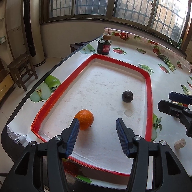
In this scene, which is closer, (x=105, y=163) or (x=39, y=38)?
(x=105, y=163)

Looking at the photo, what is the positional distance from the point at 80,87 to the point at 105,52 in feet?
0.766

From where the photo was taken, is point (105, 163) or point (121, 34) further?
point (121, 34)

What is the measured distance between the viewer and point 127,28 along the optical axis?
3.301ft

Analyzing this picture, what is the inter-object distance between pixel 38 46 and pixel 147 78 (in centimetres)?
190.8

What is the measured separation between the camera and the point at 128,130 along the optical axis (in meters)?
0.087

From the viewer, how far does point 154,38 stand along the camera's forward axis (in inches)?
36.68

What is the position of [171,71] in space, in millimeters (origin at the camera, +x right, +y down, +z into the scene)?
(443, -147, 387)

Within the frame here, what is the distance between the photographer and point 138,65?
0.345 meters

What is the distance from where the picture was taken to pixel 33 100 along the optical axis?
0.174m

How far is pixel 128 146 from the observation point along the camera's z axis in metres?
0.068

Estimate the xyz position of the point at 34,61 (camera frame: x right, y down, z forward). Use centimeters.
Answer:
(-126.7, -70.6, 147.7)

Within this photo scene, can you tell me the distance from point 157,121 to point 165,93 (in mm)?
140

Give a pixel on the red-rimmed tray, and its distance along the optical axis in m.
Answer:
[148,94], 0.215 m

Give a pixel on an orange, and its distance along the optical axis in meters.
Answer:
(85, 119), 0.143 meters

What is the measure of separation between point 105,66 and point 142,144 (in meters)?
0.277

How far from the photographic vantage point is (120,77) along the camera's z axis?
0.272 m

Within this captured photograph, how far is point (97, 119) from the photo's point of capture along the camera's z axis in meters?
0.179

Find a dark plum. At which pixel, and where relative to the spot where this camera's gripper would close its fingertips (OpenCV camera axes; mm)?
(127,96), offset (70, -35, 69)
